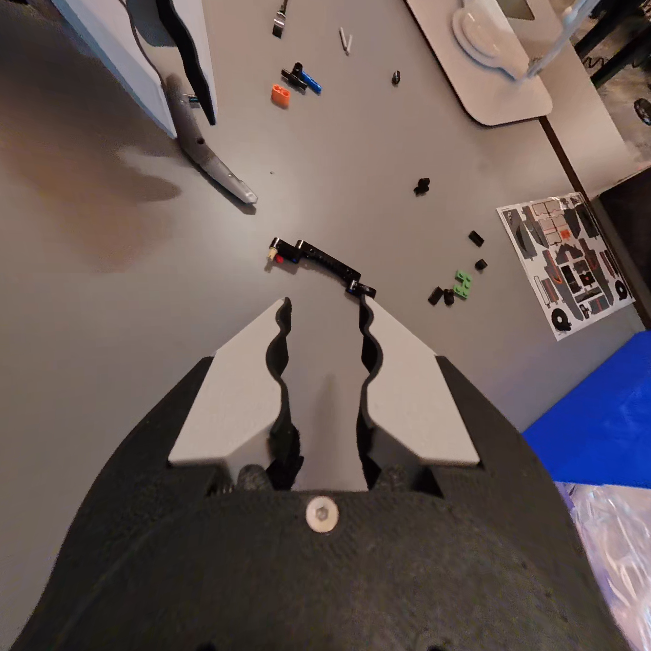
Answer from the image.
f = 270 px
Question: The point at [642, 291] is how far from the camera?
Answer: 34.0 cm

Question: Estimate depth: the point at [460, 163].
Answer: 28.8 cm

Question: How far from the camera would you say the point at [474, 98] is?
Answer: 31.4 cm

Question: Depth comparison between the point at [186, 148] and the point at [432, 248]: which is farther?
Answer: the point at [432, 248]

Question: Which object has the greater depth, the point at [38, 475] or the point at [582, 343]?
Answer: the point at [582, 343]

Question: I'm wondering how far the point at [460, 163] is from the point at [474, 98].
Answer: 9.8 cm

